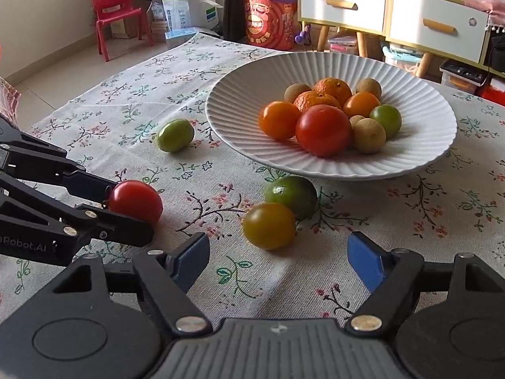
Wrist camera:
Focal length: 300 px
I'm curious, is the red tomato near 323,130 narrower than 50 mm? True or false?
True.
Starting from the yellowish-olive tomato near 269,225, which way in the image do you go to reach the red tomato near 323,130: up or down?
Up.
